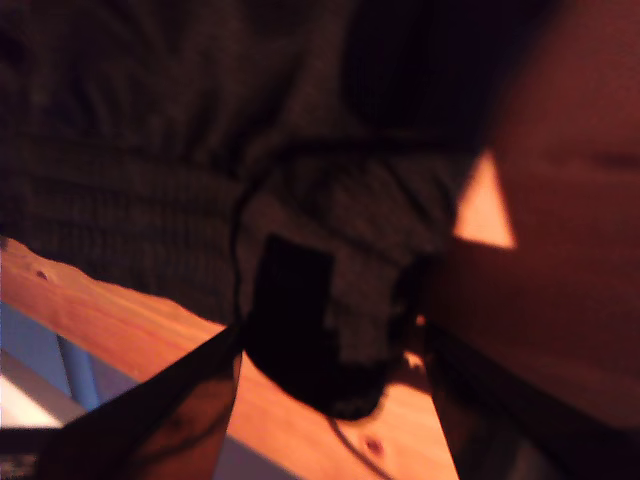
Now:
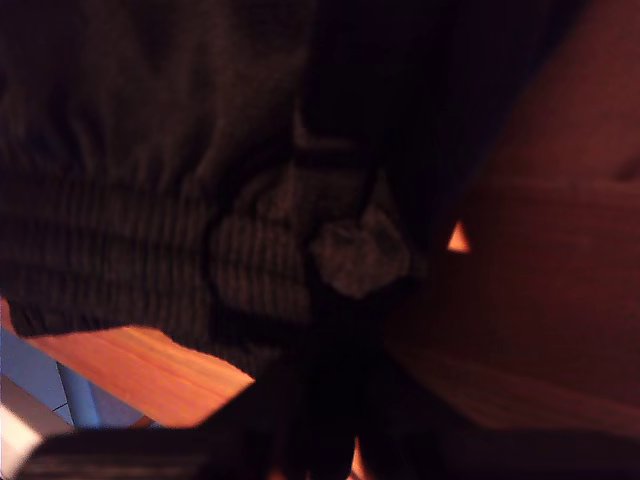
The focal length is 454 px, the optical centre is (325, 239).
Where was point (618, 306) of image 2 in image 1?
[547, 269]
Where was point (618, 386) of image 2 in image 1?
[550, 338]
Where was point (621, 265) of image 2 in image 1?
[549, 234]
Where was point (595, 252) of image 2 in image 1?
[528, 223]
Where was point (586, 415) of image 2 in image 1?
[525, 365]
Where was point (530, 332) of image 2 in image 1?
[479, 294]
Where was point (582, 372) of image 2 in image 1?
[521, 327]
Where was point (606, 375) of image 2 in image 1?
[540, 329]
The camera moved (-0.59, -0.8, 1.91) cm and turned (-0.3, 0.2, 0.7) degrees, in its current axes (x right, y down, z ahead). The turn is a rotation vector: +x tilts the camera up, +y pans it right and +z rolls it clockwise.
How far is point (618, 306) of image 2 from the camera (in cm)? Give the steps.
In image 1: (547, 269)
Lens distortion: small
With the camera's turn undone = (547, 269) rotated by (0.3, -0.2, -0.7) degrees = (545, 264)
Disparity in x = 545 - 618 = -73 px
Pixels from centre = 545 - 325 = 220 px
Depth = (focal length * move right - pixels from centre * move ahead) / disparity = (454 * (-0.59) - 220 * 1.91) / (-73) = (-267.86 - 420.2) / (-73) = -688.06 / (-73) = 9.4 cm
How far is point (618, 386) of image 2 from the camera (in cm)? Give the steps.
In image 1: (550, 338)
Lens distortion: small
With the camera's turn undone = (550, 338) rotated by (0.3, -0.2, -0.7) degrees = (549, 333)
Disparity in x = 549 - 618 = -69 px
Pixels from centre = 549 - 325 = 224 px
Depth = (focal length * move right - pixels from centre * move ahead) / disparity = (454 * (-0.59) - 224 * 1.91) / (-69) = (-267.86 - 427.84) / (-69) = -695.7 / (-69) = 10.1 cm
